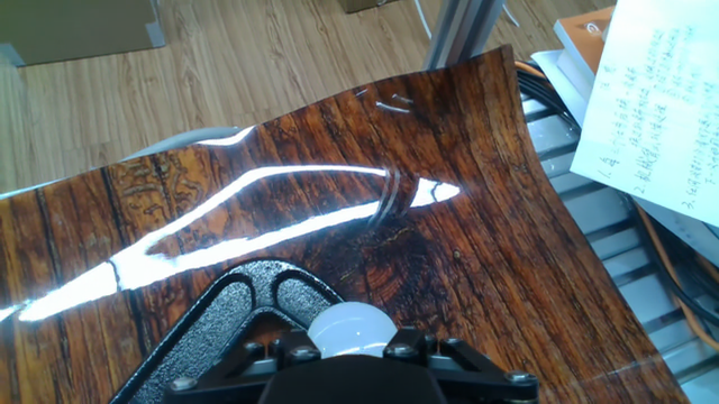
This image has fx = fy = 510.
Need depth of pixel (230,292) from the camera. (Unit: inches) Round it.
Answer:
approx. 14 inches
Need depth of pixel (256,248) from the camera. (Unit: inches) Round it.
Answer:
approx. 15 inches
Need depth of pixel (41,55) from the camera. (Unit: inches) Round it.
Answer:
approx. 56 inches
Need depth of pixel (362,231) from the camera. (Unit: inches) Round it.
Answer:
approx. 16 inches
